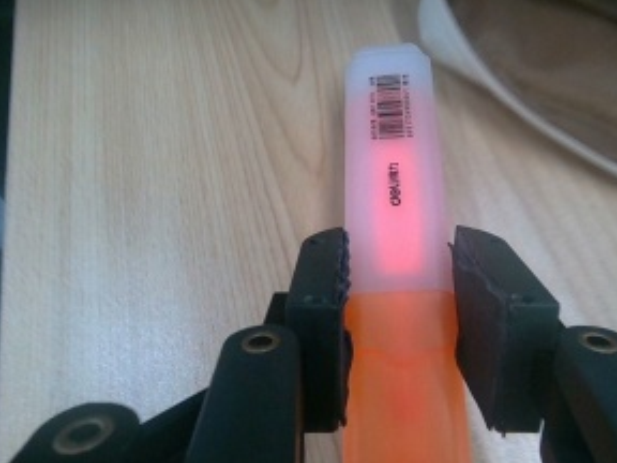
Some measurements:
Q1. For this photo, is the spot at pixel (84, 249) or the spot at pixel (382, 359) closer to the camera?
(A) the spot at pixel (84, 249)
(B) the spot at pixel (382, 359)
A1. B

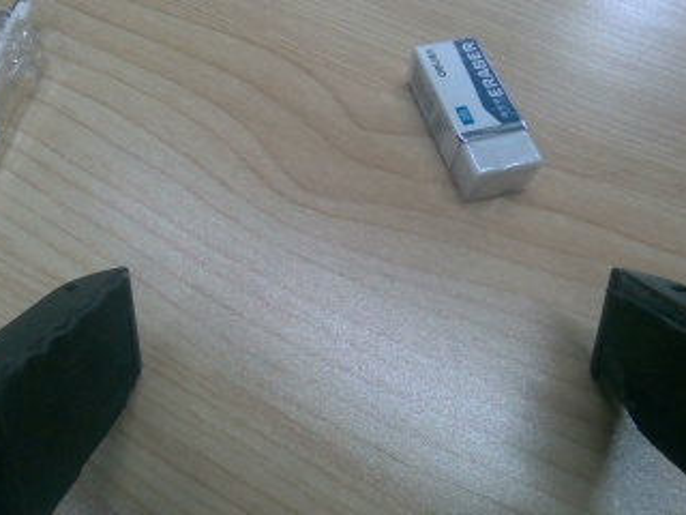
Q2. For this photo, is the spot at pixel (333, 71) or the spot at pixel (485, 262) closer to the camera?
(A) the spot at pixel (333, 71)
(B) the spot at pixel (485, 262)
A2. B

